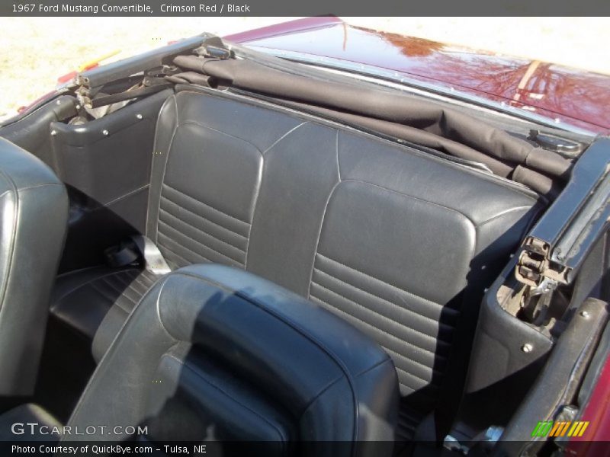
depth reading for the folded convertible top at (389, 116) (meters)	2.39
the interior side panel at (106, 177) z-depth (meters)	2.72
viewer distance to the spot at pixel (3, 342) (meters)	1.99
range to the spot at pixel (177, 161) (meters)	2.69
